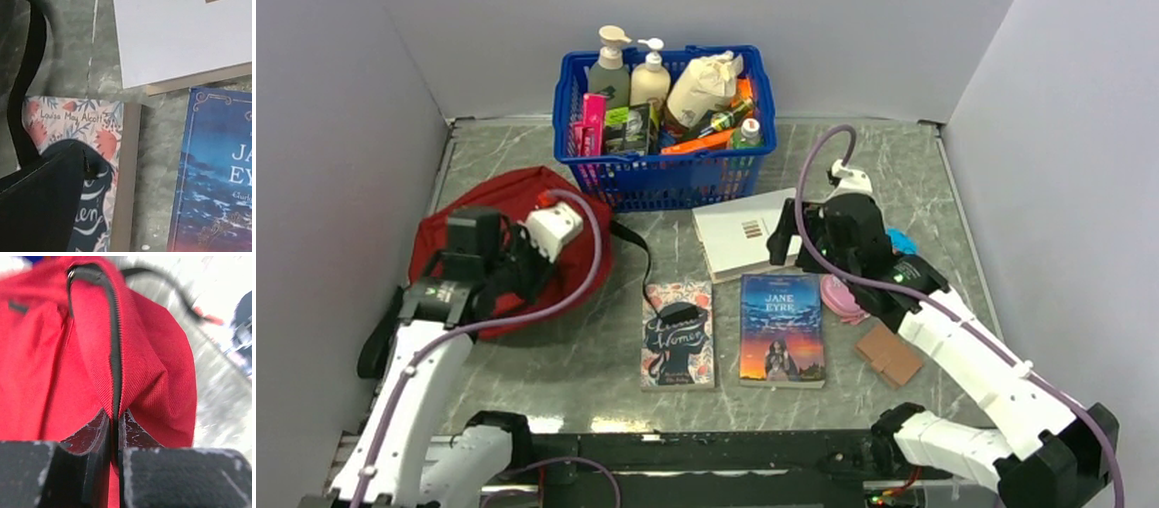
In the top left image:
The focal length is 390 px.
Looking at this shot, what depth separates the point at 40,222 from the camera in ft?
0.386

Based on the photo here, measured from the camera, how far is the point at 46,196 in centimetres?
12.1

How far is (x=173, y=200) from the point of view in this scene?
0.338m

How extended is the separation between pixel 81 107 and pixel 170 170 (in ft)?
0.347

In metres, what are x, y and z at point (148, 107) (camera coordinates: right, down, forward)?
(0.022, -0.018, 0.381)

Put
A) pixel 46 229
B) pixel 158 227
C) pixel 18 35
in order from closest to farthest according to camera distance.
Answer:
pixel 46 229 < pixel 158 227 < pixel 18 35

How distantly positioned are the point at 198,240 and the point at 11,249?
9.79 inches

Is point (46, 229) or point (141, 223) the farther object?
point (141, 223)

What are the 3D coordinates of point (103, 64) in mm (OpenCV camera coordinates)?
(-22, -63, 407)

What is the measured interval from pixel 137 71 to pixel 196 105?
2.34 inches

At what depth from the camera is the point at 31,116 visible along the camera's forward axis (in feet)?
1.374

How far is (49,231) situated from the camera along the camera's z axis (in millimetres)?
124

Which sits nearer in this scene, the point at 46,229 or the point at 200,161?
the point at 46,229

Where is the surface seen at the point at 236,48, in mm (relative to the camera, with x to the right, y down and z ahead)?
(88, -62, 294)

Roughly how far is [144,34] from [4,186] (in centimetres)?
24.8

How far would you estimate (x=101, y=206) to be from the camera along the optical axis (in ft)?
1.200

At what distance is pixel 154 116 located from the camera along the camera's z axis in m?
0.377

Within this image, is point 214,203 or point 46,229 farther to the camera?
point 214,203

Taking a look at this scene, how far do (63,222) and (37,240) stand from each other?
0.064ft

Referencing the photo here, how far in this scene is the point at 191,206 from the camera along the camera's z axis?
0.328 meters

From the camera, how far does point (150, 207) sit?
376 mm

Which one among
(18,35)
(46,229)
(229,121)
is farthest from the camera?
(18,35)

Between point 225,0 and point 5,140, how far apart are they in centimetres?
29.6
